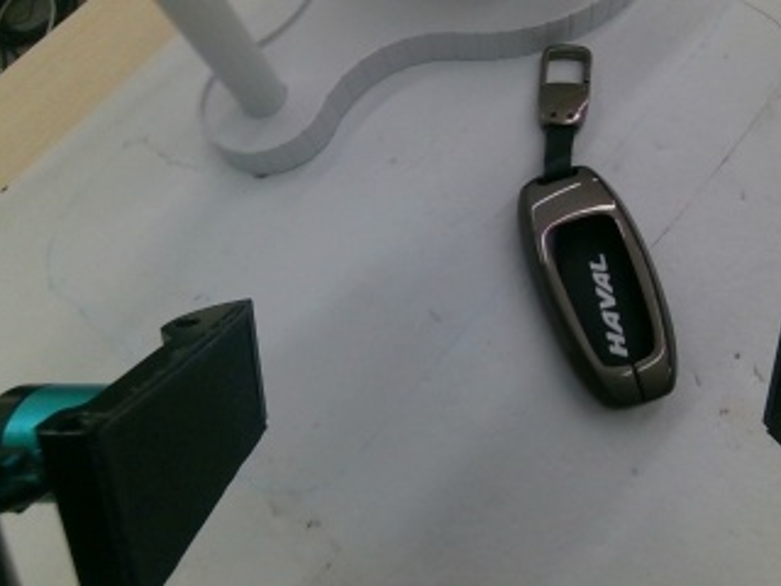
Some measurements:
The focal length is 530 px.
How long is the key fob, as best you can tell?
0.08 m
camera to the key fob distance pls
0.18 m
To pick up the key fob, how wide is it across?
0.04 m
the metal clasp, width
0.02 m
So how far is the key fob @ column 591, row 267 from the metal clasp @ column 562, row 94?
0.08 m
